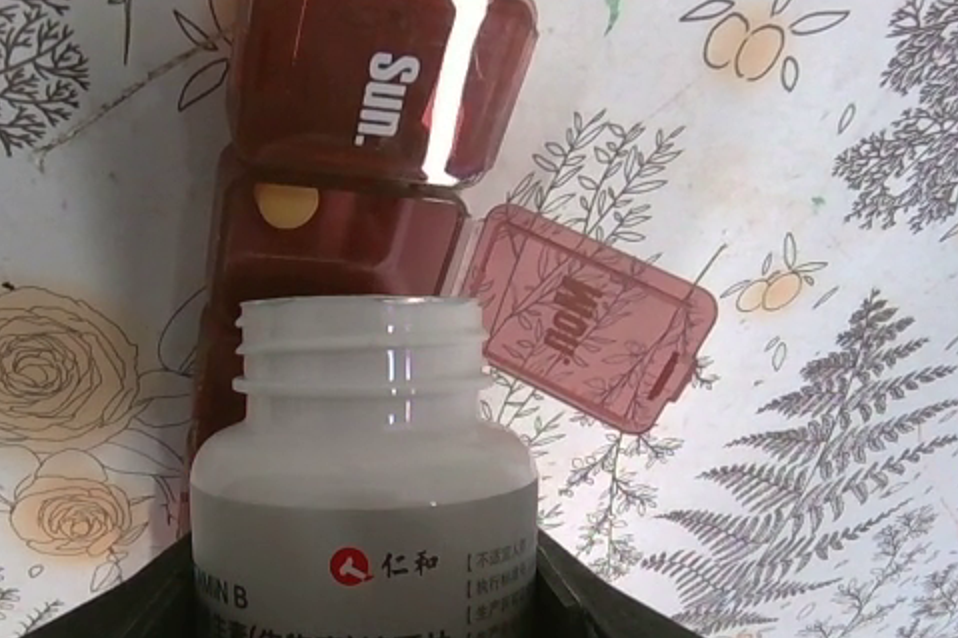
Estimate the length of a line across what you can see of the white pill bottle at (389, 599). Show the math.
True span ≈ 4.5 cm
Opposite edges: (199, 599), (531, 599)
Apparent span = 531 - 199 = 332 px
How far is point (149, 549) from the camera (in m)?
0.191
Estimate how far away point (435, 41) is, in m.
0.102
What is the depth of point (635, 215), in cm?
15.8
